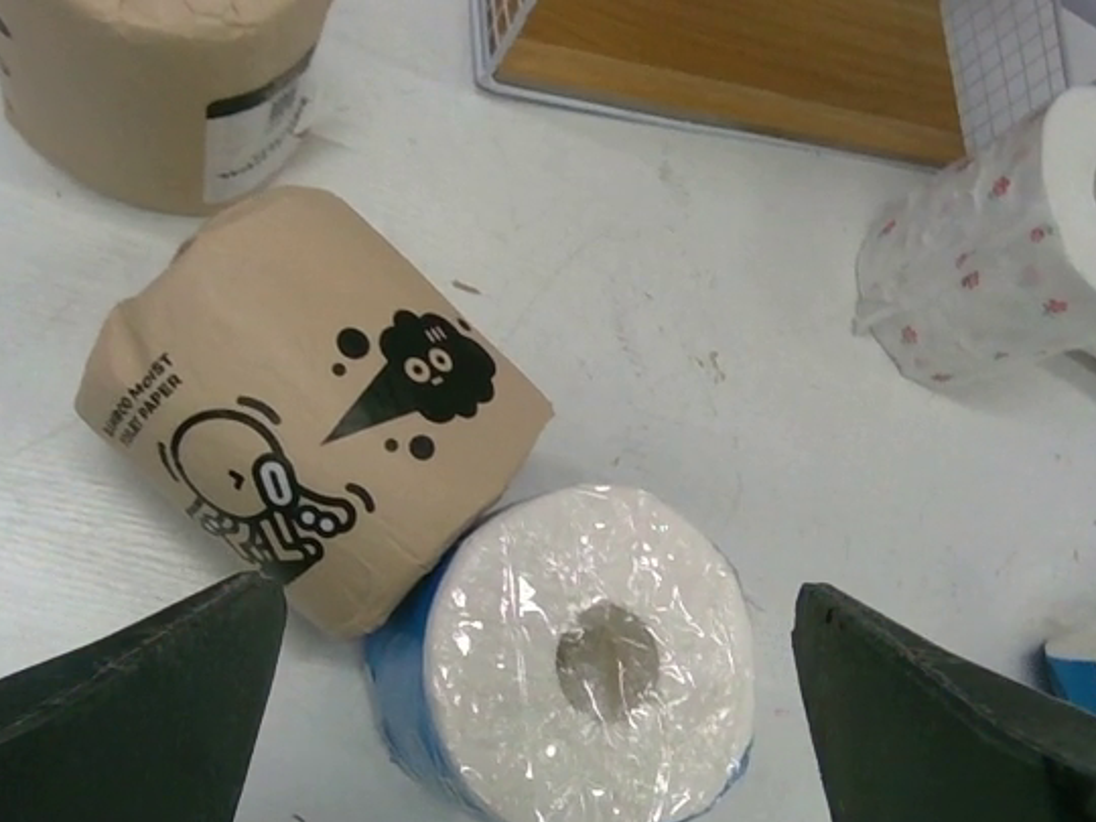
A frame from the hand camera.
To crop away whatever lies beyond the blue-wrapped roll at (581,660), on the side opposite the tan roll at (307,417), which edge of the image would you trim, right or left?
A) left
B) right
B
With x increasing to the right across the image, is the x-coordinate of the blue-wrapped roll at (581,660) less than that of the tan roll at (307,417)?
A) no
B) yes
A
